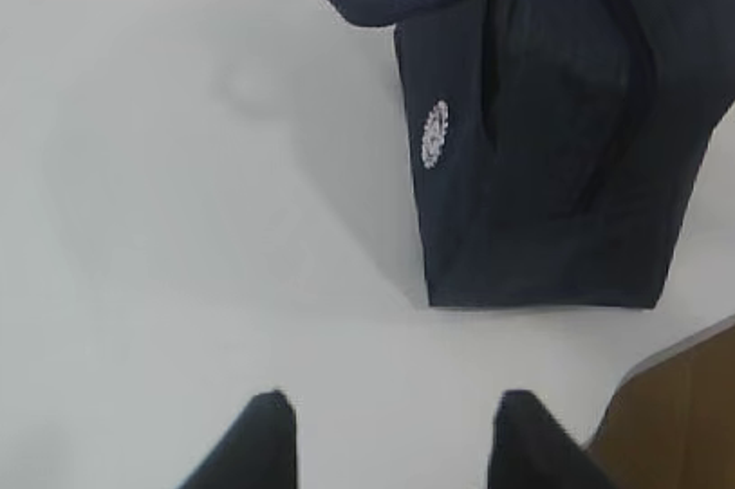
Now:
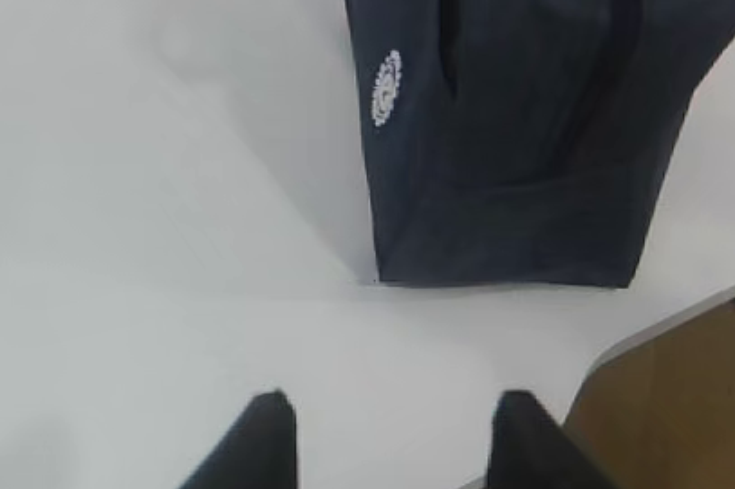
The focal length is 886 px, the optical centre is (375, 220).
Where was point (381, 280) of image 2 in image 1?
[431, 305]
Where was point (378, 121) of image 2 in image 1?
[427, 164]
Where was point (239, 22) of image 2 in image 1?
[297, 66]
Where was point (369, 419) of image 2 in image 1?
[421, 428]
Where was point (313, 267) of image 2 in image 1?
[368, 292]
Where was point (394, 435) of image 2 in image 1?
[444, 443]
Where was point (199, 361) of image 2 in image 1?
[271, 377]
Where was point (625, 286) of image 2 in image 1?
[652, 307]
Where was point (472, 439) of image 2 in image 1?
hidden
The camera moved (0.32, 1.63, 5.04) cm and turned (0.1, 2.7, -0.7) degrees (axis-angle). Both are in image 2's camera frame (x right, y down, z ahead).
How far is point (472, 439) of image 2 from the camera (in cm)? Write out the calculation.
Same point in image 1: hidden, so can't triangulate
Depth ≈ 38.3 cm
